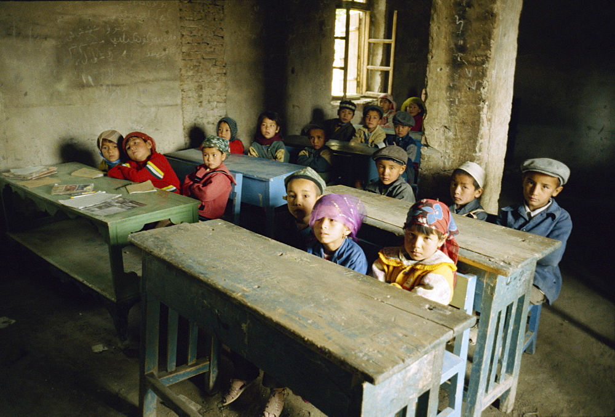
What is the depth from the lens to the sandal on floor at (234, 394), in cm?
260.9
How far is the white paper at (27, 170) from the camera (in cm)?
410.2
